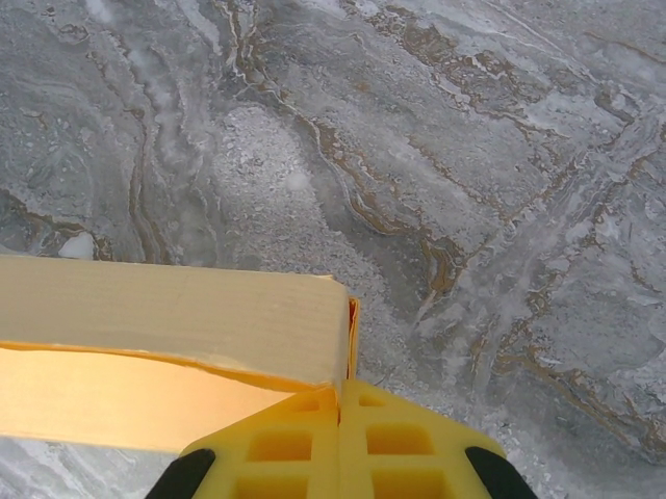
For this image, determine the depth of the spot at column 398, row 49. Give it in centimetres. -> Close to 25.8 centimetres.
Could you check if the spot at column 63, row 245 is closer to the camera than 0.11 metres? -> no
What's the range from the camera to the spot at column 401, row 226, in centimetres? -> Its depth is about 22.1 centimetres.
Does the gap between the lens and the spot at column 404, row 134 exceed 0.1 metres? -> yes
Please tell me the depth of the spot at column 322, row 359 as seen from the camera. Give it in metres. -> It's 0.088 metres away.
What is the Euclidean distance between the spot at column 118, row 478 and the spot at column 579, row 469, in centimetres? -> Around 21.1 centimetres, point to point.
